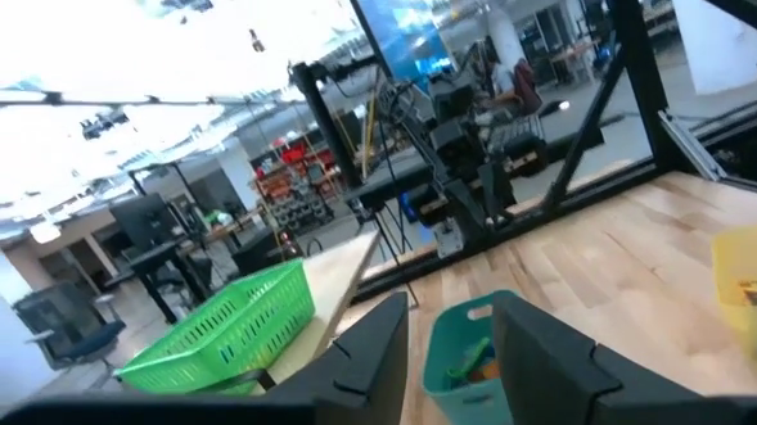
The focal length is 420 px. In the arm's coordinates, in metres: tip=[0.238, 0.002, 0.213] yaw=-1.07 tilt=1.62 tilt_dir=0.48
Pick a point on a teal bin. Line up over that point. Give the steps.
Teal bin: pixel (472, 403)
Spot straight below the gripper: below the image
Offset right in the image ≈ -0.051 m
Offset up in the image ≈ 0.206 m
Image right, in the arm's axes = (cos(yaw), sin(yaw)) = (cos(-1.07), sin(-1.07)) = (0.480, -0.877)
Image up, in the arm's axes = (-sin(yaw), cos(yaw)) = (0.877, 0.480)
Move = offset right · image right + offset up · image up = -0.051 · (0.480, -0.877) + 0.206 · (0.877, 0.480) = (0.156, 0.144) m
New position = tip + move = (0.238, 0.002) + (0.156, 0.144) = (0.394, 0.146) m
Length of the move = √(0.156² + 0.144²) = 0.212 m
Already lined up (within 0.02 m)? 0.212 ≥ 0.02, so no
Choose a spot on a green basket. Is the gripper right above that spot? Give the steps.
Green basket: pixel (229, 339)
Spot straight below the gripper: below the image
Offset right in the image ≈ -0.190 m
Offset up in the image ≈ 0.179 m
Image right, in the arm's axes = (cos(yaw), sin(yaw)) = (cos(-1.07), sin(-1.07)) = (0.480, -0.877)
Image up, in the arm's axes = (-sin(yaw), cos(yaw)) = (0.877, 0.480)
Move = offset right · image right + offset up · image up = -0.190 · (0.480, -0.877) + 0.179 · (0.877, 0.480) = (0.066, 0.253) m
New position = tip + move = (0.238, 0.002) + (0.066, 0.253) = (0.304, 0.255) m
Length of the move = √(0.066² + 0.253²) = 0.261 m
Lined up (within 0.02 m)? 0.261 ≥ 0.02, so no
